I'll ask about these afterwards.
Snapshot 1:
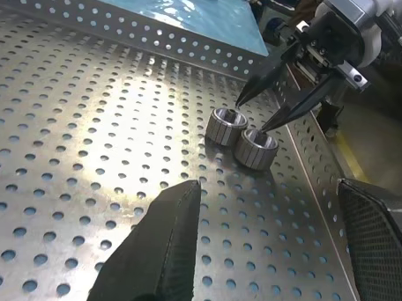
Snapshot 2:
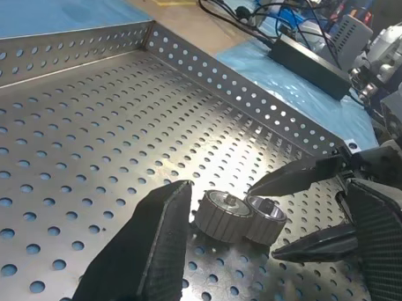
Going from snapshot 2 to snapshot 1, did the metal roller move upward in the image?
yes
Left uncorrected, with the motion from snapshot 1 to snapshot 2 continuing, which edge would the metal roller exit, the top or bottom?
bottom
